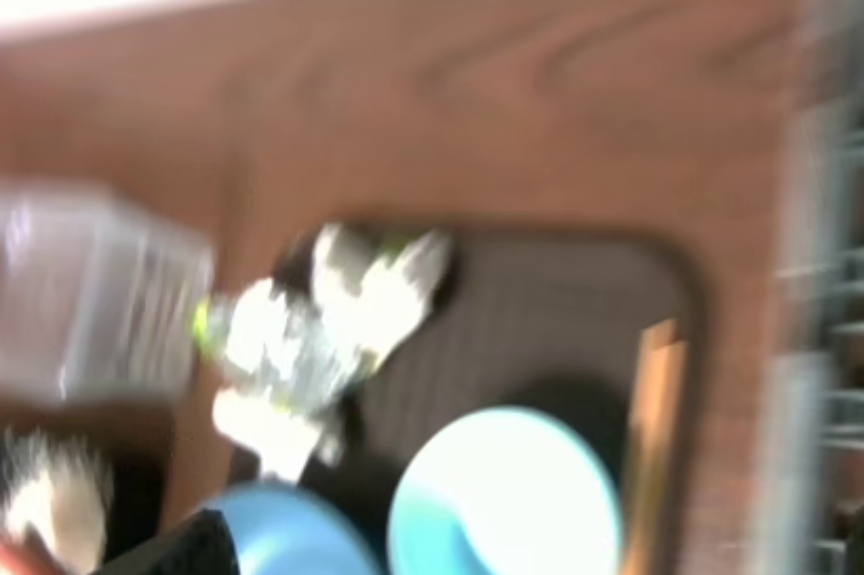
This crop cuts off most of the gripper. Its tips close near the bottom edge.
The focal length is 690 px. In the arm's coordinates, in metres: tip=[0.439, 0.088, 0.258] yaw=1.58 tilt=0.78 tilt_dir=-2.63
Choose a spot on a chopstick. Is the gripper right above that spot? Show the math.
Chopstick: pixel (662, 354)
Going straight down, the gripper lands at: (764, 507)
Offset right in the picture ≈ -0.044 m
Offset up in the picture ≈ 0.076 m
Picture right, in the arm's axes = (cos(yaw), sin(yaw)) = (cos(1.58), sin(1.58)) = (-0.009, 1.000)
Picture up, in the arm's axes = (-sin(yaw), cos(yaw)) = (-1.000, -0.009)
Move = offset right × picture right + offset up × picture up = -0.044 × (-0.009, 1.000) + 0.076 × (-1.000, -0.009) = (-0.076, -0.045) m
New position = tip + move = (0.439, 0.088) + (-0.076, -0.045) = (0.363, 0.043) m
Length of the move = √((-0.076)² + (-0.045)²) = 0.088 m
Lined up (within 0.02 m)? 0.088 ≥ 0.02, so no
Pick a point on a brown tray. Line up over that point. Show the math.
Brown tray: pixel (555, 298)
Going straight down, the gripper lands at: (764, 507)
Offset right in the picture ≈ -0.107 m
Offset up in the picture ≈ 0.114 m
Picture right, in the arm's axes = (cos(yaw), sin(yaw)) = (cos(1.58), sin(1.58)) = (-0.009, 1.000)
Picture up, in the arm's axes = (-sin(yaw), cos(yaw)) = (-1.000, -0.009)
Move = offset right × picture right + offset up × picture up = -0.107 × (-0.009, 1.000) + 0.114 × (-1.000, -0.009) = (-0.113, -0.108) m
New position = tip + move = (0.439, 0.088) + (-0.113, -0.108) = (0.326, -0.020) m
Length of the move = √((-0.113)² + (-0.108)²) = 0.156 m
Lined up to begin with (within 0.02 m)? 0.156 ≥ 0.02, so no
